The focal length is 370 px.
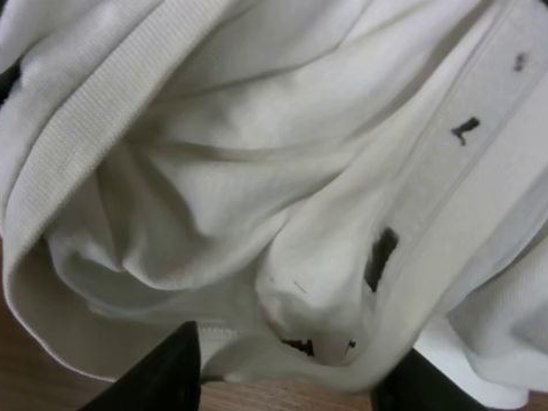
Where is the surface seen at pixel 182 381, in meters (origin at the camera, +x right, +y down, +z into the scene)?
(-0.019, 0.037, 0.078)

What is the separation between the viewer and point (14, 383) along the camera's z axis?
0.803ft

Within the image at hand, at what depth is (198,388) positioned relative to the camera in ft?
0.299

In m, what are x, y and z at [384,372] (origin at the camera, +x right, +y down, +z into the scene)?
(0.023, 0.035, 0.076)

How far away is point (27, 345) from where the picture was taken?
23.3cm

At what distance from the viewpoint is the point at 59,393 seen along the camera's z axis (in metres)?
0.229

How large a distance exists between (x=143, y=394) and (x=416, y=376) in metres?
0.046

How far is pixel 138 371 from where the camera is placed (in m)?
0.067

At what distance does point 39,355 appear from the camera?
23.0cm

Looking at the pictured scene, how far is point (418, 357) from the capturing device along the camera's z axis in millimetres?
71

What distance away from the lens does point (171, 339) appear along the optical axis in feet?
0.265

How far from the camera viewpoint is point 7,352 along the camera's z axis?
0.795ft

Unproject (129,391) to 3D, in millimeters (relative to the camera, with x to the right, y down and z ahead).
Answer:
(-23, 30, 61)
